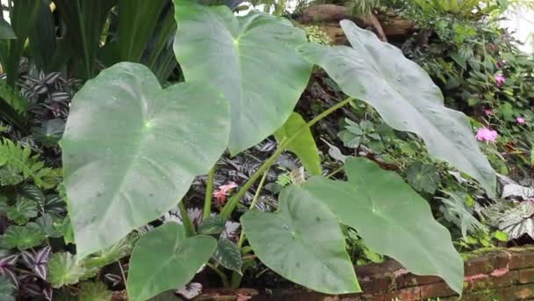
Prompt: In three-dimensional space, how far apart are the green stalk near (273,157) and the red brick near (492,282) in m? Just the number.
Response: 1.14

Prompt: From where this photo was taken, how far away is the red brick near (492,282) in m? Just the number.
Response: 2.94

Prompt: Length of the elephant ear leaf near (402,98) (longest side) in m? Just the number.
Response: 0.62

